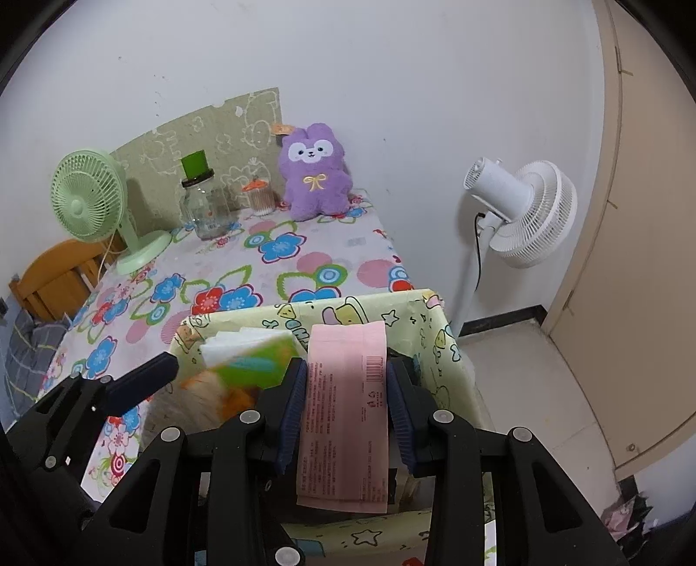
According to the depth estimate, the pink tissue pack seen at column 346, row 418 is 11.0 centimeters from the camera.
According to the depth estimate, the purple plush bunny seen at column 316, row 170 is 47.4 centimeters from the camera.
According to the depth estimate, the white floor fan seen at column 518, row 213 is 50.3 centimeters from the camera.
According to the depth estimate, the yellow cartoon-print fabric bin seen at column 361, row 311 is 18.8 centimeters from the camera.
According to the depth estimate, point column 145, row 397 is 11.2 centimeters from the camera.
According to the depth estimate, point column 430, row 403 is 8.6 centimeters from the camera.
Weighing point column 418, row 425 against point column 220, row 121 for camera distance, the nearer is point column 418, row 425.
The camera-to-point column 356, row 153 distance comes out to 57.4 centimeters.
